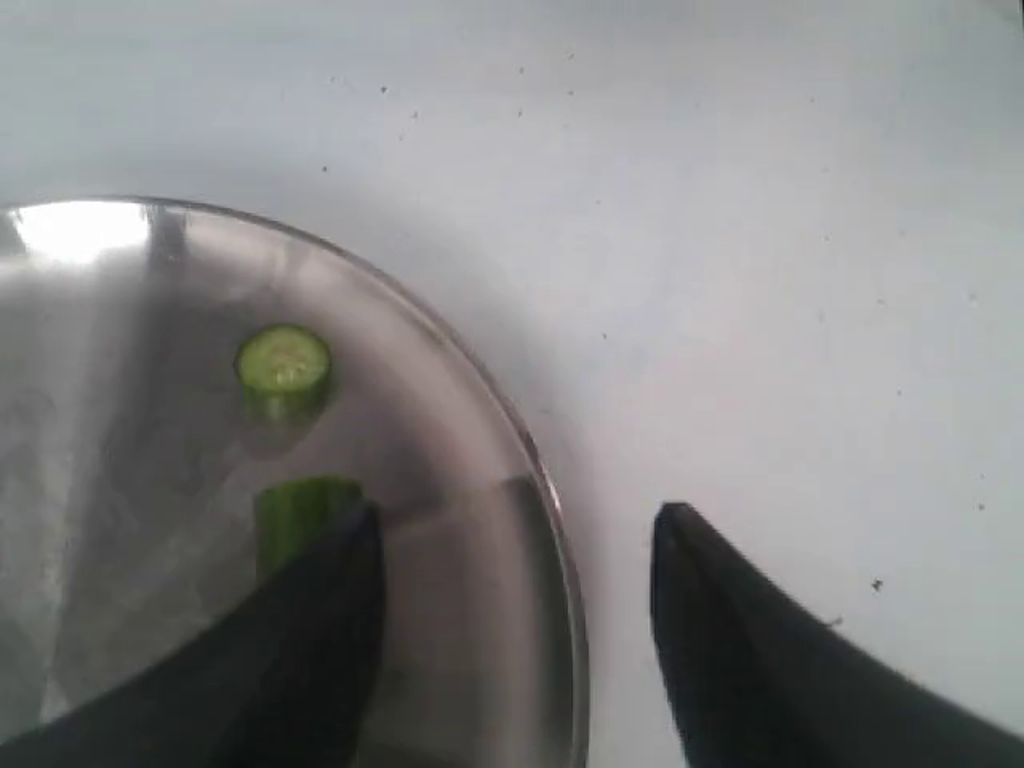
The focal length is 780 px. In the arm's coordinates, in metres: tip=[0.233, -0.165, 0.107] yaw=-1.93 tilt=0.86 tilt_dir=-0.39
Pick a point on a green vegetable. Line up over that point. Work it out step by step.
Green vegetable: at (282, 364)
Going straight down, the gripper lands at: (502, 648)
Error right in the picture ~ -0.065 m
Error up in the picture ~ 0.076 m
Picture right, in the arm's axes = (cos(yaw), sin(yaw)) = (cos(-1.93), sin(-1.93)) = (-0.352, -0.936)
Picture up, in the arm's axes = (-sin(yaw), cos(yaw)) = (0.936, -0.352)
Move = error right * picture right + error up * picture up = -0.065 * (-0.352, -0.936) + 0.076 * (0.936, -0.352) = (0.094, 0.034) m
Target = tip + move = (0.233, -0.165) + (0.094, 0.034) = (0.327, -0.131) m
Length of the move = sqrt(0.094**2 + 0.034**2) = 0.100 m
Lined up before the move (within 0.02 m)? 0.100 >= 0.02, so no
